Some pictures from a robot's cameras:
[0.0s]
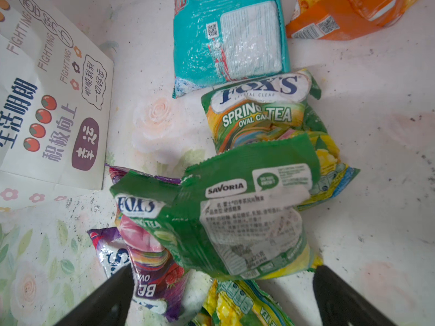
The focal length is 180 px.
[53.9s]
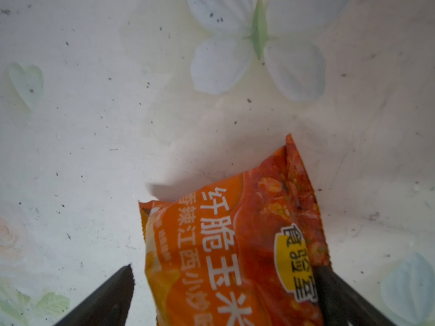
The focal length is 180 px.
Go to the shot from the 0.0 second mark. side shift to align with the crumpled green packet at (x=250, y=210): Right: 14 millimetres.
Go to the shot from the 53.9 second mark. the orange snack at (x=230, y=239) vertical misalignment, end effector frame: Up: 21 millimetres.
